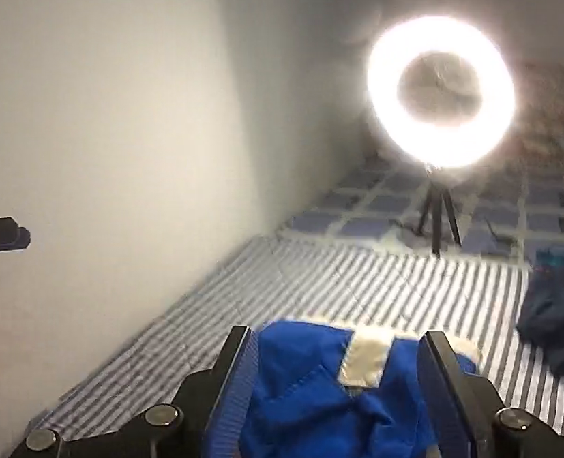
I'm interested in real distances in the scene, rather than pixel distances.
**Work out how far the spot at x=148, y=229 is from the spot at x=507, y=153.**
About 45.4 inches

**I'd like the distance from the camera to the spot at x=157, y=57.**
About 30.2 inches

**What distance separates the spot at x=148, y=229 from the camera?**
About 32.6 inches

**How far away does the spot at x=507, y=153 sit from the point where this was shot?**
About 49.8 inches

